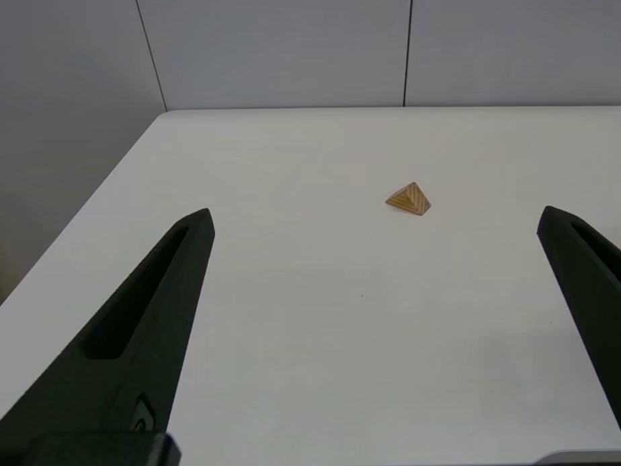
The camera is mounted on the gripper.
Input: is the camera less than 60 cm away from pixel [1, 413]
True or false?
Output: True
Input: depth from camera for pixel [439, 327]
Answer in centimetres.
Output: Approximately 35.0 cm
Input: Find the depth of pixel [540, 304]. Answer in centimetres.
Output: Approximately 36.1 cm
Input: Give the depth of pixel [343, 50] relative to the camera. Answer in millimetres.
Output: Approximately 663 mm
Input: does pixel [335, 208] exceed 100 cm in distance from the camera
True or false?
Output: False
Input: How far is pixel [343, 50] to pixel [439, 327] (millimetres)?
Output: Approximately 478 mm
